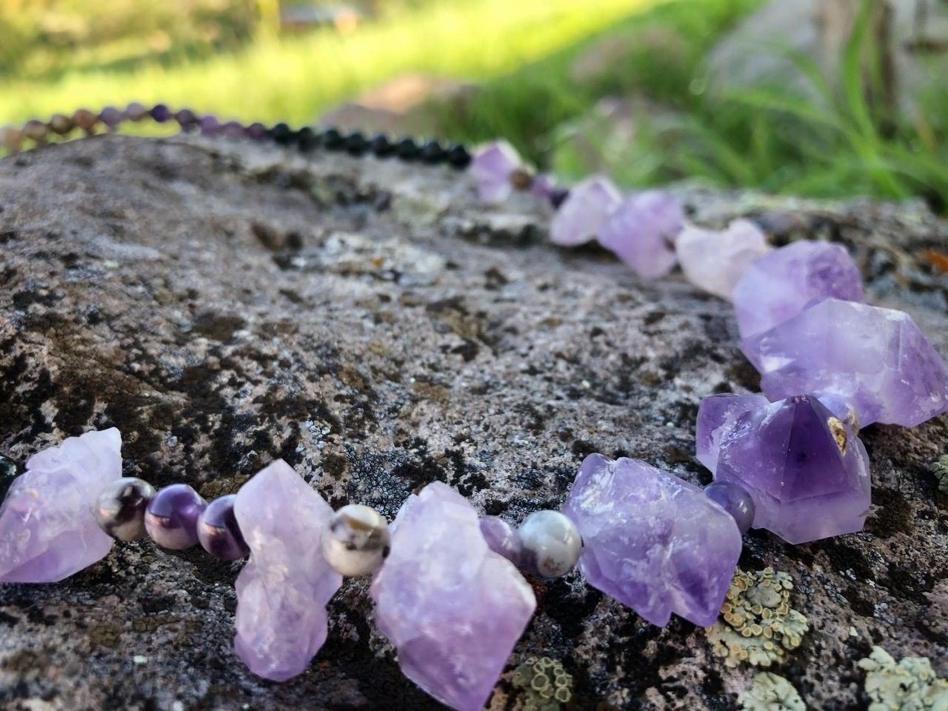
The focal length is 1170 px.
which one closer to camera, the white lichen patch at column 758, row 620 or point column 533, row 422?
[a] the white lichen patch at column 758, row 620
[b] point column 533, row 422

[a] the white lichen patch at column 758, row 620

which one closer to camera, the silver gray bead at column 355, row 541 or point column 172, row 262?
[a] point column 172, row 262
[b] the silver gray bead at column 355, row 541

[b] the silver gray bead at column 355, row 541

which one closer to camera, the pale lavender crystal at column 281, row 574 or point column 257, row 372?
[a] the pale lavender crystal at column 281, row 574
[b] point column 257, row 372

[a] the pale lavender crystal at column 281, row 574

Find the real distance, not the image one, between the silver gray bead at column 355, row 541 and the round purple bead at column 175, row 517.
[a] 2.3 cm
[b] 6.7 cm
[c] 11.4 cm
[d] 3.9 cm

[a] 2.3 cm

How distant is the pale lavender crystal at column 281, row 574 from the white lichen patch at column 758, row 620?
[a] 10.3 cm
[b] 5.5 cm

[b] 5.5 cm

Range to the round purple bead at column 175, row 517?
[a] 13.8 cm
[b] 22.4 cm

[a] 13.8 cm

